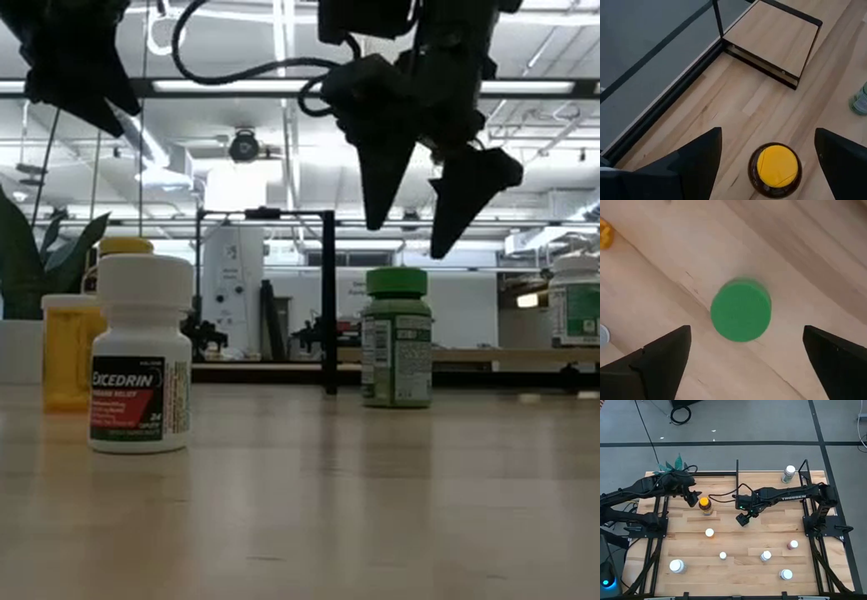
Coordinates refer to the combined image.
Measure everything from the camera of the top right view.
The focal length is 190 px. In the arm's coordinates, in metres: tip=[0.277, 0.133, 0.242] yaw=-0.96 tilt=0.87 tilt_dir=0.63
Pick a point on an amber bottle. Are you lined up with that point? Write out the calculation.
Amber bottle: at (774, 169)
Spot straight below the gripper: (766, 174)
Gap right in the image ~ 0.010 m
Gap up in the image ~ 0.005 m
Image right, in the arm's axes = (cos(yaw), sin(yaw)) = (cos(-0.96), sin(-0.96)) = (0.574, -0.819)
Image up, in the arm's axes = (-sin(yaw), cos(yaw)) = (0.819, 0.574)
Move = gap right * image right + gap up * image up = 0.010 * (0.574, -0.819) + 0.005 * (0.819, 0.574) = (0.010, -0.005) m
New position = tip + move = (0.277, 0.133) + (0.010, -0.005) = (0.287, 0.128) m
Distance to move = sqrt(0.010**2 + (-0.005)**2) = 0.011 m
Lined up (within 0.02 m)? 0.011 < 0.02, so yes
